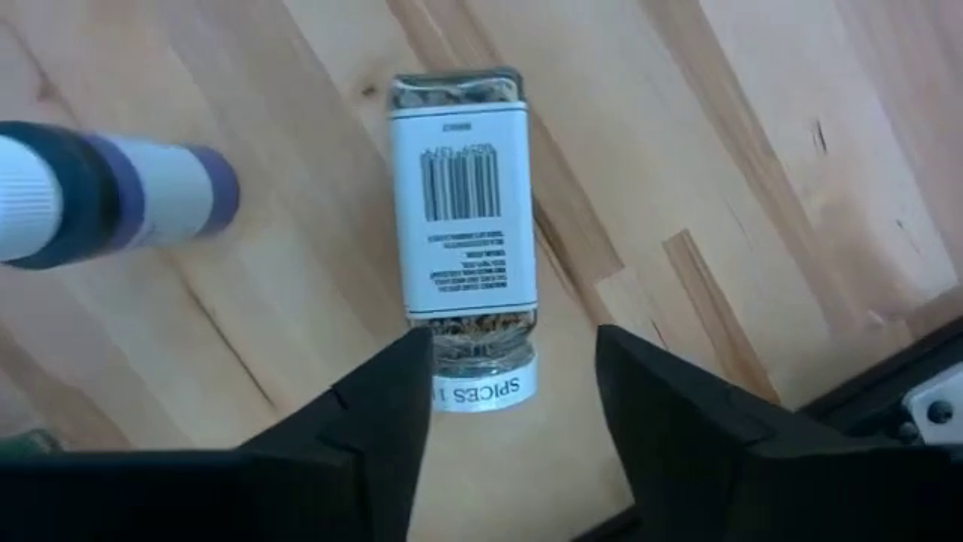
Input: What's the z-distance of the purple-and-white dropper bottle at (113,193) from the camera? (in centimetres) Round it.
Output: 12
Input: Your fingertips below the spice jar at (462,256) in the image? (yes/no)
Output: Yes
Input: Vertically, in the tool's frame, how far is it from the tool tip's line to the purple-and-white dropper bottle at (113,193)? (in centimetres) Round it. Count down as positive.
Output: -3
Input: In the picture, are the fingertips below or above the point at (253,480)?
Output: Above
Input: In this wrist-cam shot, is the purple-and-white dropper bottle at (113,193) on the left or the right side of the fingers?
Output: left
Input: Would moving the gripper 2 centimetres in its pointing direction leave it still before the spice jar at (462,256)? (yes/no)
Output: Yes
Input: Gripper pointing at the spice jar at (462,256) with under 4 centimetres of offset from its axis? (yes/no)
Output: Yes
